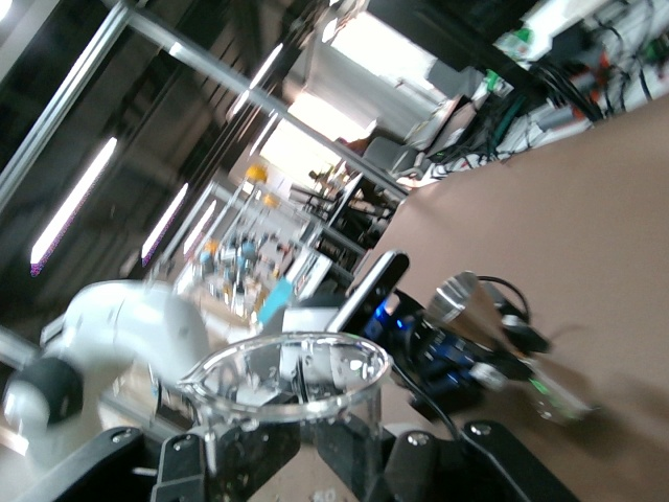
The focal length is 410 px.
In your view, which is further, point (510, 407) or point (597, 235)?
point (597, 235)

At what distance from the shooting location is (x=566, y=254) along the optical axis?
49.2cm

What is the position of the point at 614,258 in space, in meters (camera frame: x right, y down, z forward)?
(0.288, 0.006, 0.417)

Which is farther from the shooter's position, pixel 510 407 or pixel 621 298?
pixel 510 407

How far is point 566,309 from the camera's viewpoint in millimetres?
438

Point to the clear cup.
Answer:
(286, 383)

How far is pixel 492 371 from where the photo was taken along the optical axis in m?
0.30

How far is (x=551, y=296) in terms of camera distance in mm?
471

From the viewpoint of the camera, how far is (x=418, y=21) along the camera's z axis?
976mm

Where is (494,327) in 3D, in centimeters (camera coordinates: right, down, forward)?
(11.3, 5.4, 28.8)

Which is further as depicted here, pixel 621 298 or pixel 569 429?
pixel 621 298

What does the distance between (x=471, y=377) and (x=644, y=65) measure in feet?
1.83

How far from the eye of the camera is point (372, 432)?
0.11m

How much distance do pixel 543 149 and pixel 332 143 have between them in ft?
2.71

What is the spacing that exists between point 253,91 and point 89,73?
0.55 m

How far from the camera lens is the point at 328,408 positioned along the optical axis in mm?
98

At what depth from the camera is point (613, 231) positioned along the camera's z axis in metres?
0.44

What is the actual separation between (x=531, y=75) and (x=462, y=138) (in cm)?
28.5
